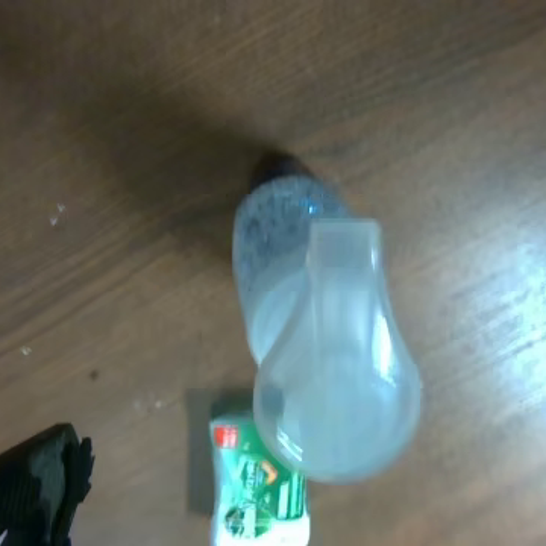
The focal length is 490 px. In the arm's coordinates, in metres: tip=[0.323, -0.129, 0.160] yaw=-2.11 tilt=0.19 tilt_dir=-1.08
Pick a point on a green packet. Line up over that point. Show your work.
Green packet: at (260, 516)
Spot straight below the gripper: (311, 412)
Gap right in the picture ≈ -0.019 m
Gap up in the picture ≈ -0.142 m
Picture right, in the arm's axes = (cos(yaw), sin(yaw)) = (cos(-2.11), sin(-2.11)) = (-0.513, -0.858)
Picture up, in the arm's axes = (-sin(yaw), cos(yaw)) = (0.858, -0.513)
Move = gap right × picture right + gap up × picture up = -0.019 × (-0.513, -0.858) + (-0.142) × (0.858, -0.513) = (-0.112, 0.089) m
Goal = tip + move = (0.323, -0.129) + (-0.112, 0.089) = (0.211, -0.040) m
Distance to move = √((-0.112)² + 0.089²) = 0.143 m
Already lined up (within 0.02 m)? 0.143 ≥ 0.02, so no
